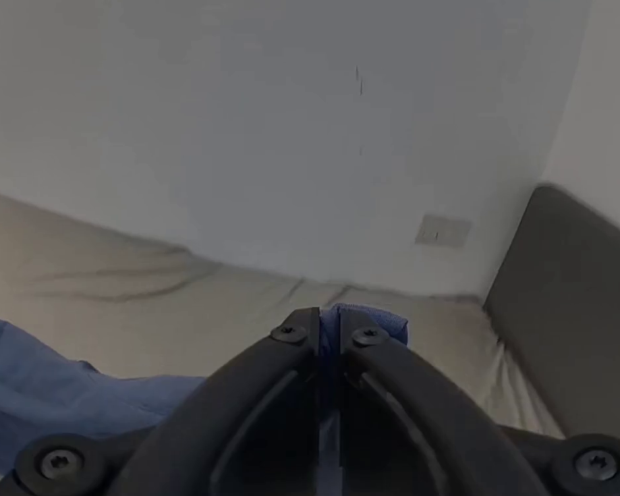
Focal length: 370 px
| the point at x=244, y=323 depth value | 98.7 cm |
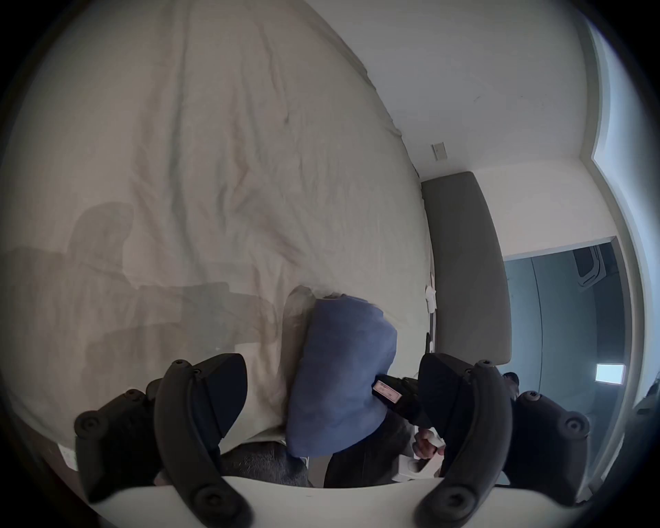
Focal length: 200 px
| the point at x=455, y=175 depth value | 133.9 cm |
